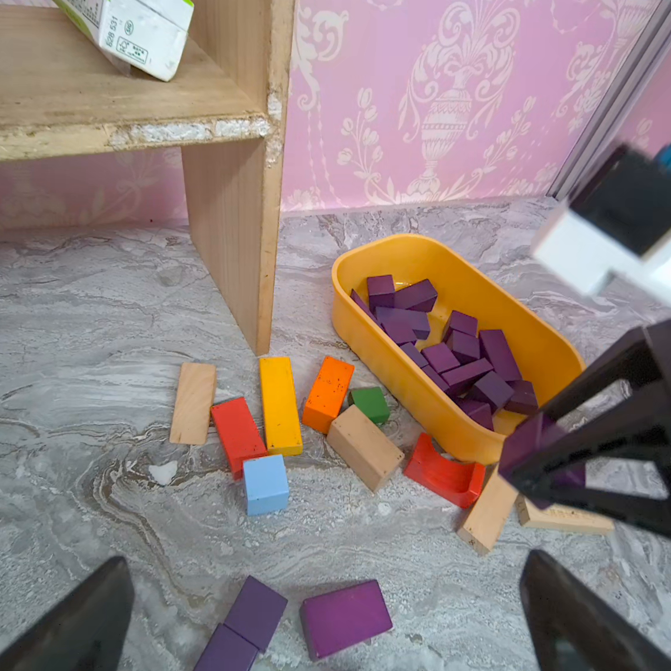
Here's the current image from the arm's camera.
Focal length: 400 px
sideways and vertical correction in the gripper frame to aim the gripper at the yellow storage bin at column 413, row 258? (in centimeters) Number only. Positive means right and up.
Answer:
+10.2, -3.9
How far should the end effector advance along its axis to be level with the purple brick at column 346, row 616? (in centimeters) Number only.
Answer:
9.2
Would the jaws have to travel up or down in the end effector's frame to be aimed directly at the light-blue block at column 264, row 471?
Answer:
down
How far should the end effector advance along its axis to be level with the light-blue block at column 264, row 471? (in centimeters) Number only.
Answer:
16.0
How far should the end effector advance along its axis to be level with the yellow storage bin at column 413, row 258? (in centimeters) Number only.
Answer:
40.7
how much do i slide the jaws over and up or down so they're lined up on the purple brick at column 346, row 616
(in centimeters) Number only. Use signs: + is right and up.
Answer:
+1.2, -17.3
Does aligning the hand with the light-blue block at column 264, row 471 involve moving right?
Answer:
no
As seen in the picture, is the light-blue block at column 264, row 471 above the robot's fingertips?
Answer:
yes
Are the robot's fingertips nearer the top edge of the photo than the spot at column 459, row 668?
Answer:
yes
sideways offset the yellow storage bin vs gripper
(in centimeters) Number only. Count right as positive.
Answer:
+10.2
